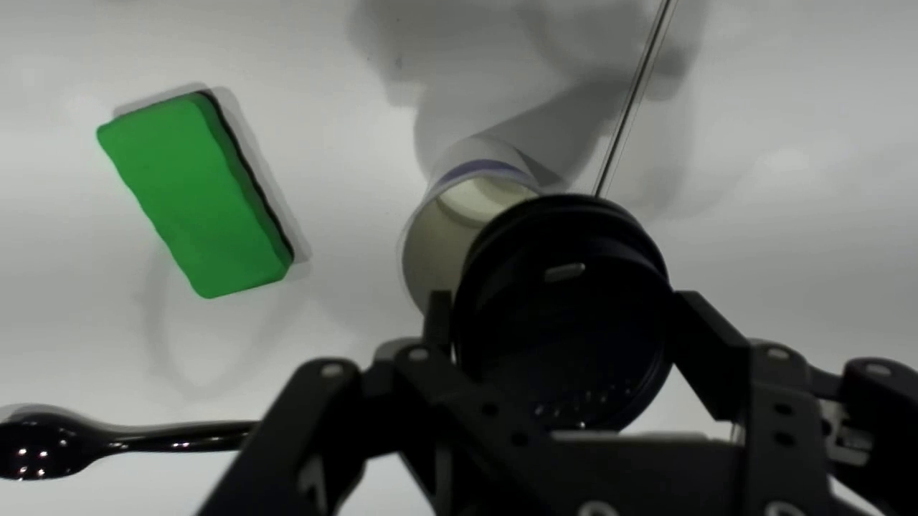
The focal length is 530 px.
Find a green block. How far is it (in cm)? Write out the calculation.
Pixel: (196, 197)
Edges: (149, 106), (242, 289)
Size in pixels = √((242 − 149)² + (289 − 106)²) = 205 px
Physical size ≈ 10.3 cm
Depth = focal length × physical size / size in pixels = 530 × 10.3 / 205 = 26.6 cm
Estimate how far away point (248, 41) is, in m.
0.251
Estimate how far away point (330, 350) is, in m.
0.343
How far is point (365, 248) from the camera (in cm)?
30.7
